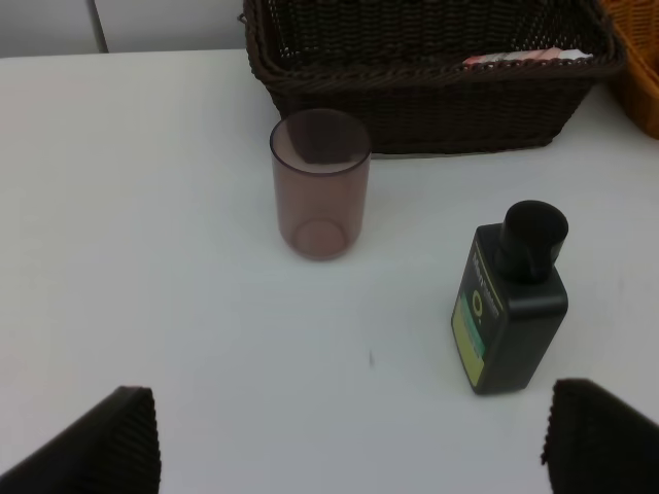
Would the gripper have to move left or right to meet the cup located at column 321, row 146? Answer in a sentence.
To bring the tool in line with the cup located at column 321, row 146, nudge it left.

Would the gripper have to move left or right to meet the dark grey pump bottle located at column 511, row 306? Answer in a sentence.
To bring the tool in line with the dark grey pump bottle located at column 511, row 306, nudge it right.

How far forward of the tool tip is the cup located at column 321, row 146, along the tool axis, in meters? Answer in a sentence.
Measured along the approach axis, the fingertips are short of the cup located at column 321, row 146 by 0.329 m.

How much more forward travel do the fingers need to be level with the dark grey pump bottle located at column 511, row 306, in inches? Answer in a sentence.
In the pointing direction, the distance still to close between the jaws and the dark grey pump bottle located at column 511, row 306 is 7.5 in.

